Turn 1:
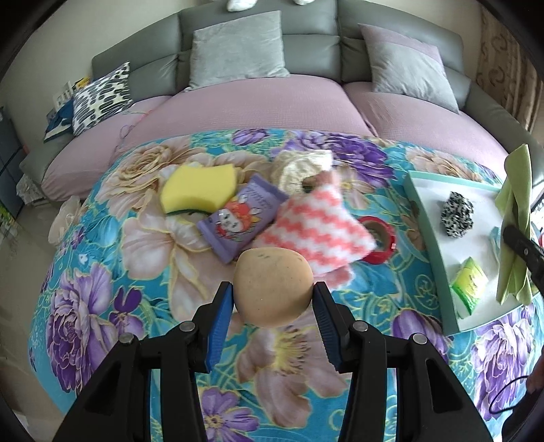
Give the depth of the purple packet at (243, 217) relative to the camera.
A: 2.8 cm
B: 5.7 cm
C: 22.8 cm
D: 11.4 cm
C: 22.8 cm
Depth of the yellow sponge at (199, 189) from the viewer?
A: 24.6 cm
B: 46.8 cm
A: 24.6 cm
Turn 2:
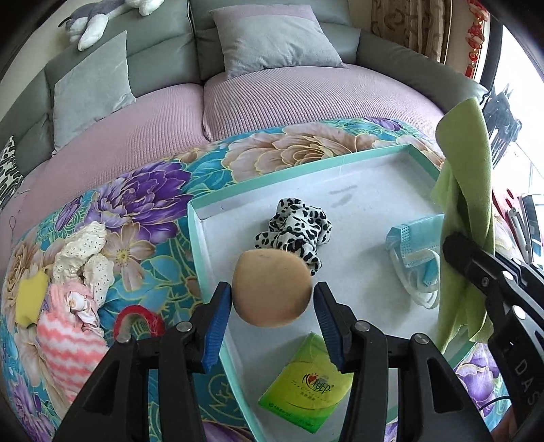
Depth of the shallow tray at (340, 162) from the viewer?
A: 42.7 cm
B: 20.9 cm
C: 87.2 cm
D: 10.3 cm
B: 20.9 cm
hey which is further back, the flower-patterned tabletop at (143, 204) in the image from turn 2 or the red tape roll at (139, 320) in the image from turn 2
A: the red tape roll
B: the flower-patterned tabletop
B: the flower-patterned tabletop
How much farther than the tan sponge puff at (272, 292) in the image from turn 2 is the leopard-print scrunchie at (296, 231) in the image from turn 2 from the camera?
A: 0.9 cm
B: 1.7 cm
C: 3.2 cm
C: 3.2 cm
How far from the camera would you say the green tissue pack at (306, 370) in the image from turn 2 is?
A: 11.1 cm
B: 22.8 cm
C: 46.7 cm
A: 11.1 cm
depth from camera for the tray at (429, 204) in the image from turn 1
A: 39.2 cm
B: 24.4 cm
B: 24.4 cm
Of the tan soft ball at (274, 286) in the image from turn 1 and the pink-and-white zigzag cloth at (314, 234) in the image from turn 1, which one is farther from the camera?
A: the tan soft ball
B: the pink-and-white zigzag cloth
B: the pink-and-white zigzag cloth
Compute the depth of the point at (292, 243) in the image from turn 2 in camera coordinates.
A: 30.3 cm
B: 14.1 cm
B: 14.1 cm
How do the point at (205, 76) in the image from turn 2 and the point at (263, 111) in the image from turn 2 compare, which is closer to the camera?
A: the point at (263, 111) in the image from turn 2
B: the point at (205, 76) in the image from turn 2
A: the point at (263, 111) in the image from turn 2
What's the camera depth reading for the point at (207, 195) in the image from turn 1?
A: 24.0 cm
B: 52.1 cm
A: 24.0 cm
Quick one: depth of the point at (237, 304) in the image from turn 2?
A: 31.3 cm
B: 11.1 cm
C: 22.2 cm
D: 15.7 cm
B: 11.1 cm
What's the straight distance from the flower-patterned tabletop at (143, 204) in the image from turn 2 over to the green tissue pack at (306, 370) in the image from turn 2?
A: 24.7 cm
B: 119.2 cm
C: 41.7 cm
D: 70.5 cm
A: 24.7 cm
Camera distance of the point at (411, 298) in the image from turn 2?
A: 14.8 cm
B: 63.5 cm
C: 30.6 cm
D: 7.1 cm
A: 14.8 cm
